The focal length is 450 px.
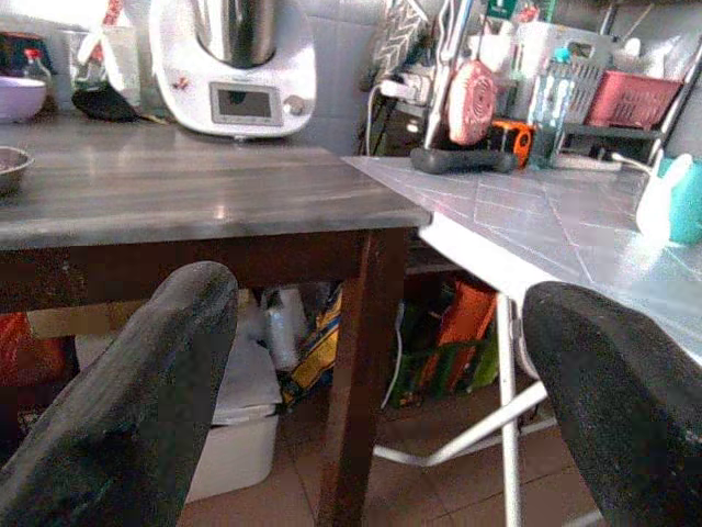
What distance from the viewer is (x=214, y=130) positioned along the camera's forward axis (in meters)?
0.76

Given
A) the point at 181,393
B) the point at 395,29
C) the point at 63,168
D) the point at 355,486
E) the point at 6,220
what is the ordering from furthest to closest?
the point at 395,29
the point at 355,486
the point at 63,168
the point at 6,220
the point at 181,393

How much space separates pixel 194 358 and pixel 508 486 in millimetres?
817

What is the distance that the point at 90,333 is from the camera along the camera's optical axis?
911 mm

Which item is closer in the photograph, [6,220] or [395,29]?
[6,220]

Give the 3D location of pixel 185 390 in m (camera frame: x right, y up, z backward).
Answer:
(-0.027, -0.021, -0.071)

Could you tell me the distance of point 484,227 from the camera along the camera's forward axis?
1.663 feet

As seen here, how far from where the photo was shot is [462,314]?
41.54 inches

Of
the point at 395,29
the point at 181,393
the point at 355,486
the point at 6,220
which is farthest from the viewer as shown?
the point at 395,29

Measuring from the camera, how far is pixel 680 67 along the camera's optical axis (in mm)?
1086

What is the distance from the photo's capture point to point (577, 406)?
0.08m

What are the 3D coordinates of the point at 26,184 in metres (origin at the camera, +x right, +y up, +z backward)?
(-0.350, 0.082, -0.472)

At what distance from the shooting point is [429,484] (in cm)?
103.6

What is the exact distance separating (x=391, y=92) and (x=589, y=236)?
1.799 feet

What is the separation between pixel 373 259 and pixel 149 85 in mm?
697

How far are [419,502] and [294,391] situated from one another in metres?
0.38

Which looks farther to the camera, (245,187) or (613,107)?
(613,107)

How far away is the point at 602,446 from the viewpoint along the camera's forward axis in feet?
0.24

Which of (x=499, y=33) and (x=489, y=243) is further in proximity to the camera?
(x=499, y=33)

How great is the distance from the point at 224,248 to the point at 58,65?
702 mm

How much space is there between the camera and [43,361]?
0.93 meters

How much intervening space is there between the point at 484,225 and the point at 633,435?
1.535ft

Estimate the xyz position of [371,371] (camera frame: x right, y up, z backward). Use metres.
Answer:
(0.027, -0.162, -0.652)
